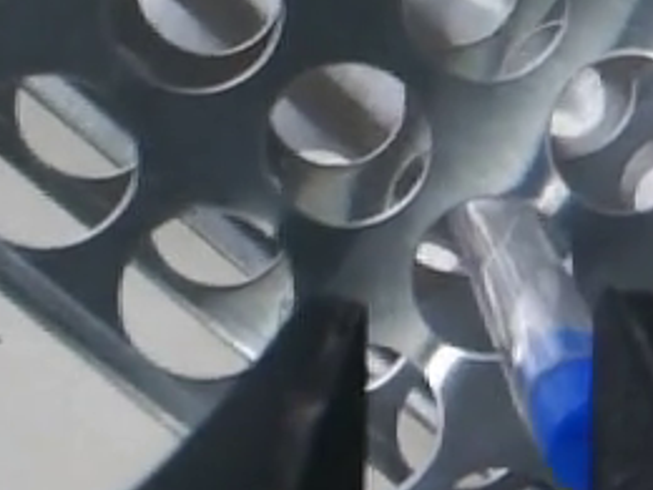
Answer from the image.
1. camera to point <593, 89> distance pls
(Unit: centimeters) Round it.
The camera is 16 cm from point <593, 89>.
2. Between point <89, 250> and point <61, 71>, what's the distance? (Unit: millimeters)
Roughly 23 mm.
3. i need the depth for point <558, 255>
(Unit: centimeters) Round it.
The camera is 16 cm from point <558, 255>.
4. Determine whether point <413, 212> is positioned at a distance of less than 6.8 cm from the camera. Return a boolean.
False
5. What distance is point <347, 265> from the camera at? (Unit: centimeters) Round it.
Somewhere near 16 cm.
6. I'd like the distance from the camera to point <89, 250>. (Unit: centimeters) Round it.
16 cm from the camera.
